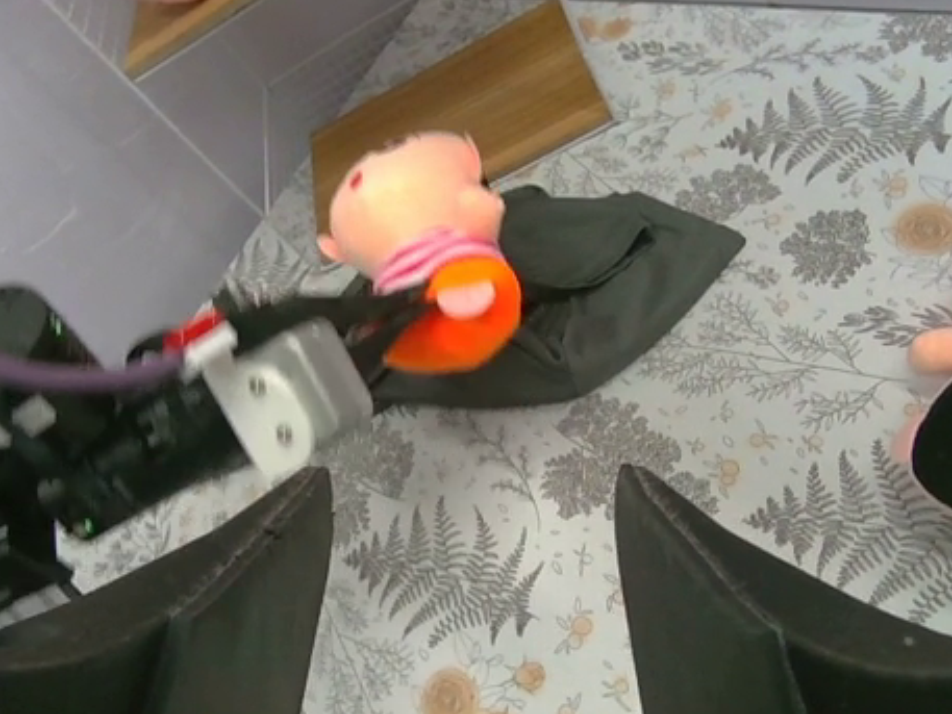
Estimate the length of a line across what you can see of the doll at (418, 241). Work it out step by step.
True size ~ 14.4 cm
Endpoints: (376, 152), (478, 364)
Apparent size = sqrt((478 - 376)**2 + (364 - 152)**2) = 235 px
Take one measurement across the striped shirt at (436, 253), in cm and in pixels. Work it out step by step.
True size ~ 6.1 cm
Endpoints: (380, 272), (483, 239)
Apparent size = sqrt((483 - 380)**2 + (272 - 239)**2) = 108 px
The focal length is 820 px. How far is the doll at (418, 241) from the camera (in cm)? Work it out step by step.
Depth = focal length * true size / apparent size = 820 * 14.4 / 235 = 50.2 cm
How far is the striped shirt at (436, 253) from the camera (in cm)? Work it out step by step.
Depth = focal length * true size / apparent size = 820 * 6.1 / 108 = 46.3 cm
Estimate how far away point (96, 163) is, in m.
0.740
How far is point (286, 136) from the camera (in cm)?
87.7
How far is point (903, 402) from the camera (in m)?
0.474
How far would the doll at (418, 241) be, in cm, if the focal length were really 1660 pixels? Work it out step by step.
Depth = focal length * true size / apparent size = 1660 * 14.4 / 235 = 101.7 cm
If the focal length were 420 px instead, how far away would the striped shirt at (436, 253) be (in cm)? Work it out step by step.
Depth = focal length * true size / apparent size = 420 * 6.1 / 108 = 23.7 cm
